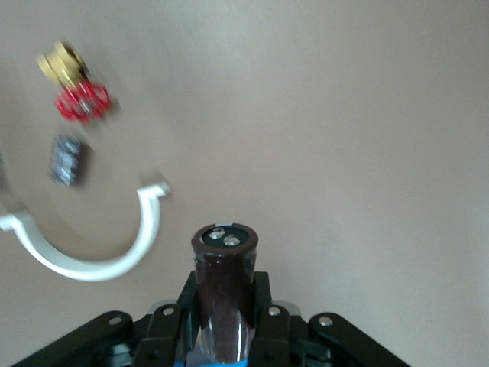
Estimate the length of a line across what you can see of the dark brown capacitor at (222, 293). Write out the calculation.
Physical span ≈ 2.6 cm
Opposite edges: (198, 293), (254, 293)
Span in pixels = 254 − 198 = 56 px
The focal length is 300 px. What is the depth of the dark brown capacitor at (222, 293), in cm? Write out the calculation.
Depth = focal length × physical span / span in pixels = 300 × 2.6 / 56 = 13.9 cm
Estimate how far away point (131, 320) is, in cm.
11.3
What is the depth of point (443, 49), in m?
0.304
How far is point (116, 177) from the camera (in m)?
0.343
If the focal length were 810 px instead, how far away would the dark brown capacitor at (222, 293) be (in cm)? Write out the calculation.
Depth = focal length × physical span / span in pixels = 810 × 2.6 / 56 = 37.6 cm
